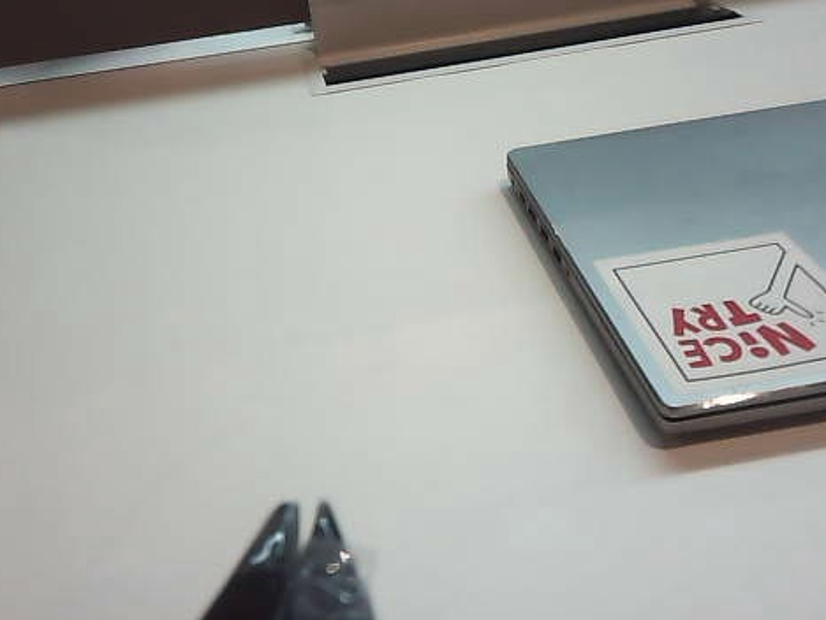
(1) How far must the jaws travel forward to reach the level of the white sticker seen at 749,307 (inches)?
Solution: 8.2in.
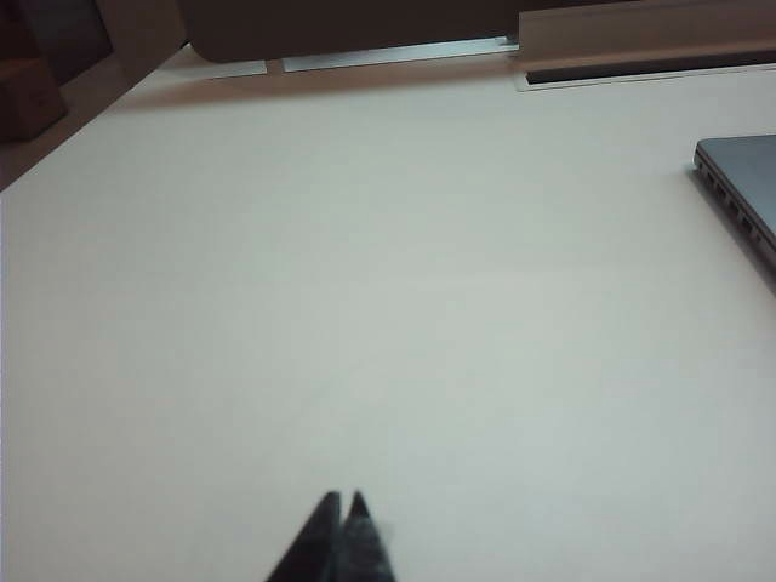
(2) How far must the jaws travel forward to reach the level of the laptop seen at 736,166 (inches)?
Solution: 12.1in.
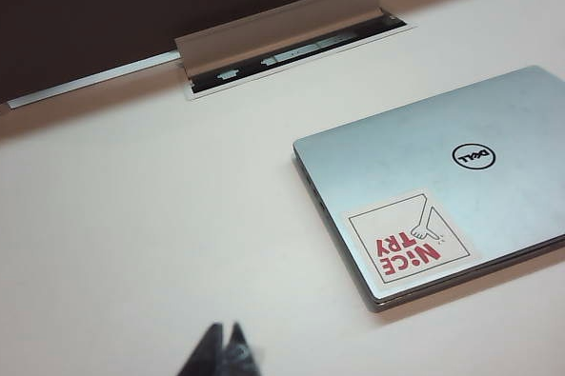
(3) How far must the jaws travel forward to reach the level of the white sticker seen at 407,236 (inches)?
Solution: 9.6in.
